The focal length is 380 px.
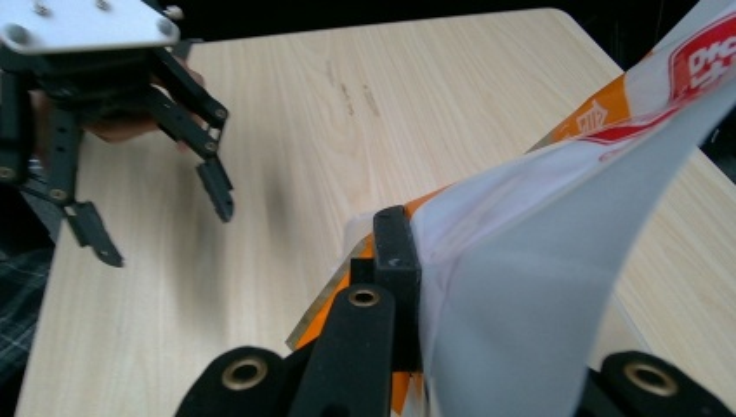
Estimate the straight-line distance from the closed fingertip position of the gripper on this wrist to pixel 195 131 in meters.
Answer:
0.168

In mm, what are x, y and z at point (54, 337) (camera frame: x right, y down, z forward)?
(-217, 90, 259)

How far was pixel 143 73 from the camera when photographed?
21.3 centimetres

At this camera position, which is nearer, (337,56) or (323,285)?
(323,285)

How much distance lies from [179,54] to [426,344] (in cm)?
48.4

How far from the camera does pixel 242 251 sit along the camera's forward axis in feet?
0.992

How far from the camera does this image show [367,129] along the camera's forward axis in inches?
15.12

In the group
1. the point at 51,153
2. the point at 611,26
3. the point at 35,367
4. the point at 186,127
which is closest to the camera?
the point at 51,153

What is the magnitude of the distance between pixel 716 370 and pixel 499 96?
0.303 m

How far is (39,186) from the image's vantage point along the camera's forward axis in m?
0.191

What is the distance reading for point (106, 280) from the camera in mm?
284

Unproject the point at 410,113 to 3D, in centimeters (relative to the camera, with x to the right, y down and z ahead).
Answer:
(4.6, -10.0, 40.0)

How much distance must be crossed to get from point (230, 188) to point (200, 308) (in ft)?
0.328

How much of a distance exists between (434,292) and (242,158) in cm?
31.6

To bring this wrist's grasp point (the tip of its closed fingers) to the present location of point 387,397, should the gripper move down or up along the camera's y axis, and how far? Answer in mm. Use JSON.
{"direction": "down", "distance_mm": 18}

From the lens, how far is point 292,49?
1.492 feet

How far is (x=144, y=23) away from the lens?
172 millimetres

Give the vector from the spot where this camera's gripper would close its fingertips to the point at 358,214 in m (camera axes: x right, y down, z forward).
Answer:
(-0.017, -0.001, 0.213)

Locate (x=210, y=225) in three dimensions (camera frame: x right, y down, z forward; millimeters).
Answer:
(-131, 14, 315)

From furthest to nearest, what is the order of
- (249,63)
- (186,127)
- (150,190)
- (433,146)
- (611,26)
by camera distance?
(611,26), (249,63), (433,146), (150,190), (186,127)

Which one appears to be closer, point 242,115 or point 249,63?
point 242,115

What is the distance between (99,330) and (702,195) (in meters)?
0.522

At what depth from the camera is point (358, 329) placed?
2.42 inches

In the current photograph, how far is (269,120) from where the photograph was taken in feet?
1.267

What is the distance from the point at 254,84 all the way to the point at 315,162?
13.6cm

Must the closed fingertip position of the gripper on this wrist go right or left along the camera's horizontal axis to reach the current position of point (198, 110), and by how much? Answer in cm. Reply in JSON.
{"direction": "left", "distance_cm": 11.3}

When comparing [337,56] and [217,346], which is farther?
[337,56]
